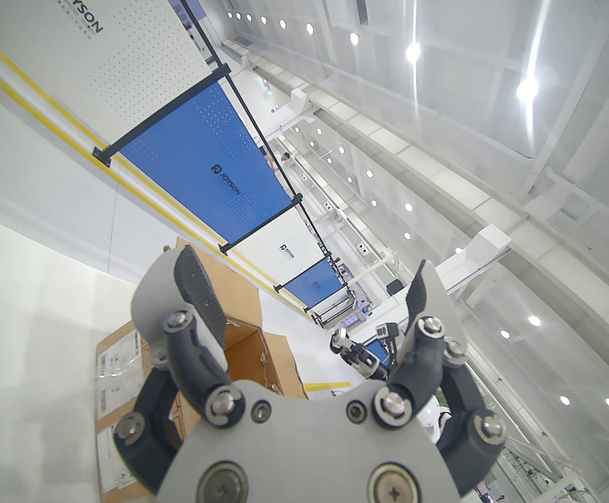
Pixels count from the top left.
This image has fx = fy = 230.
the spot at (x=548, y=321) z-depth: 4.08 m
front-most of the spot at (x=320, y=97), the spot at (x=467, y=25): The spot at (x=467, y=25)
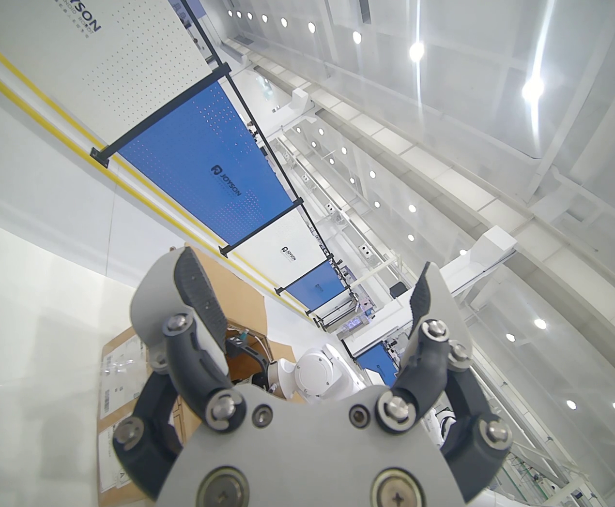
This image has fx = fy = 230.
the spot at (x=388, y=42) z-depth: 4.22 m
front-most of the spot at (x=107, y=286), the spot at (x=538, y=126): The spot at (x=107, y=286)
